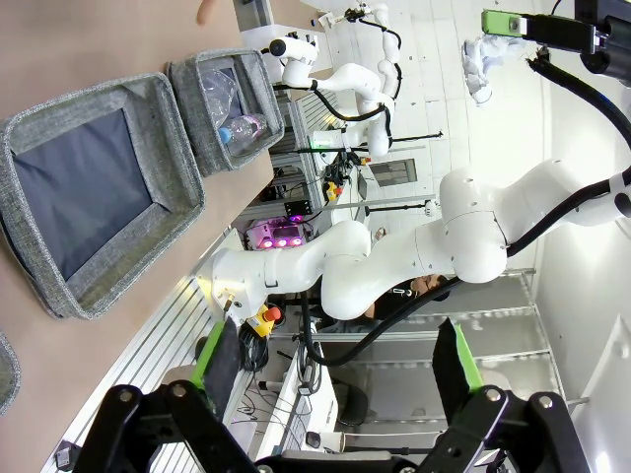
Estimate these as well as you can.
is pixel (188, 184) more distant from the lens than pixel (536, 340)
No.
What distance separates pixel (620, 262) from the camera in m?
1.75 meters.
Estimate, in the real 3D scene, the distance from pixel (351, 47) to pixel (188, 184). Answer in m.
2.95 meters.
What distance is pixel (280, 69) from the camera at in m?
1.54 meters.
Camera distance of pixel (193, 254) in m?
0.61 meters.
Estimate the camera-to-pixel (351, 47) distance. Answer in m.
2.90 meters.
